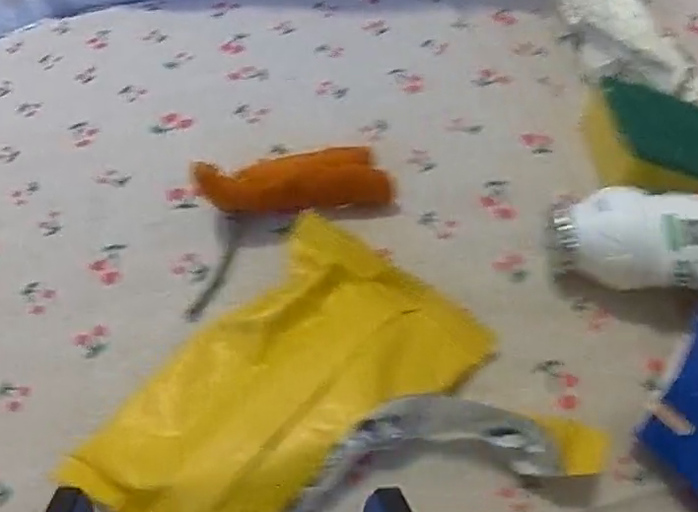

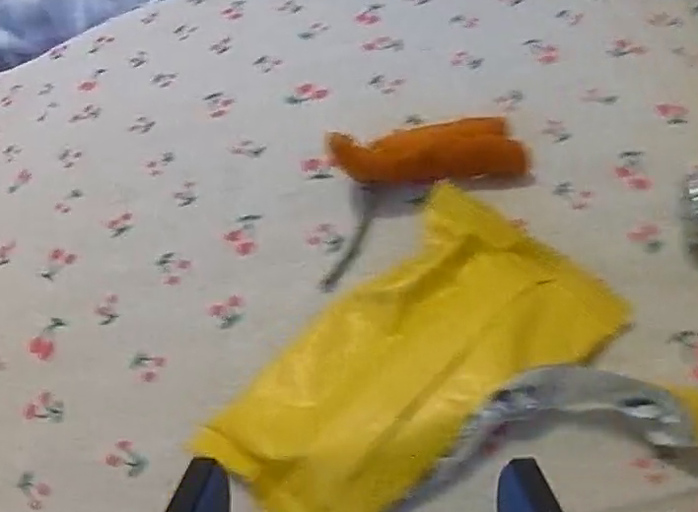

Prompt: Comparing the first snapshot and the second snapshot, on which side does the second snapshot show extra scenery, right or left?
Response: Left

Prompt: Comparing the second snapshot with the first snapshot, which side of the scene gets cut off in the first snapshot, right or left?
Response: Left

